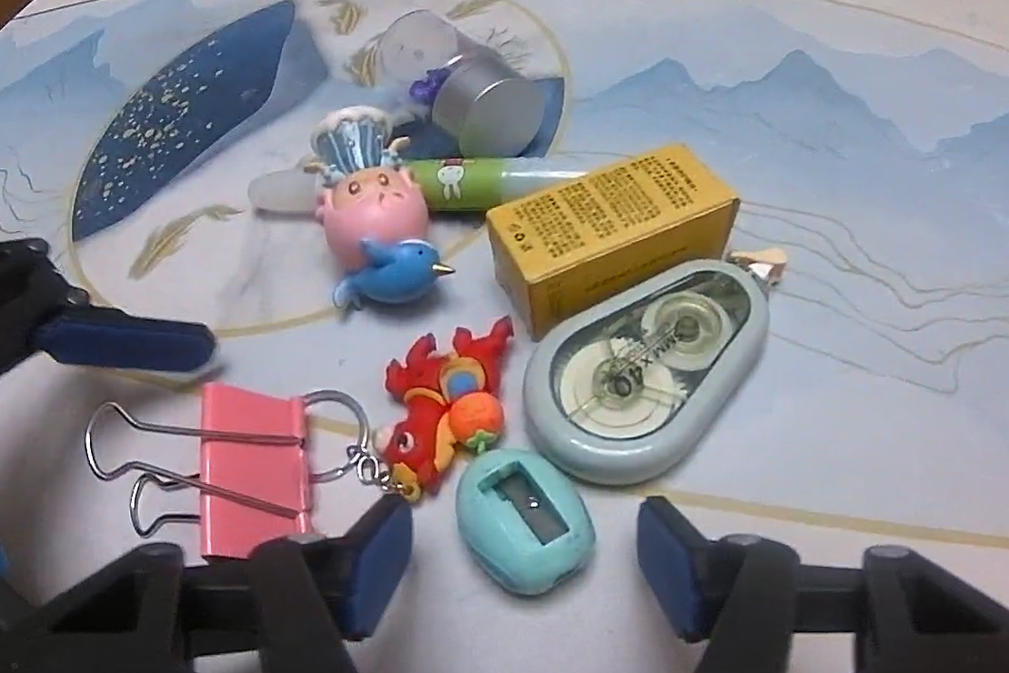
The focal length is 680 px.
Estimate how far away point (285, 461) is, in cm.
18.5
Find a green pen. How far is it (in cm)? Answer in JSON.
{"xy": [472, 179], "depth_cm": 22.7}
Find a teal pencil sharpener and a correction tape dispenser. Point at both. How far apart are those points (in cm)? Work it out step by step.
Teal pencil sharpener: pixel (524, 523), depth ≈ 16.7 cm
Correction tape dispenser: pixel (648, 370), depth ≈ 19.0 cm
Gap in the image plane ≈ 5.1 cm
Depth gap = 19.0 - 16.7 = 2.3 cm
Distance = sqrt(gap in the image plane^2 + depth gap^2) = sqrt(5.1^2 + 2.3^2) = 5.6 cm
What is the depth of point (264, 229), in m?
0.25
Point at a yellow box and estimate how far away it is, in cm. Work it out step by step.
Pixel: (610, 224)
Edges: (587, 171), (637, 282)
Apparent size = sqrt((637 - 587)^2 + (282 - 171)^2) = 122 px
True size ≈ 3.8 cm
Distance = focal length * true size / apparent size = 680 * 3.8 / 122 = 21.2 cm
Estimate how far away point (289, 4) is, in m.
0.35
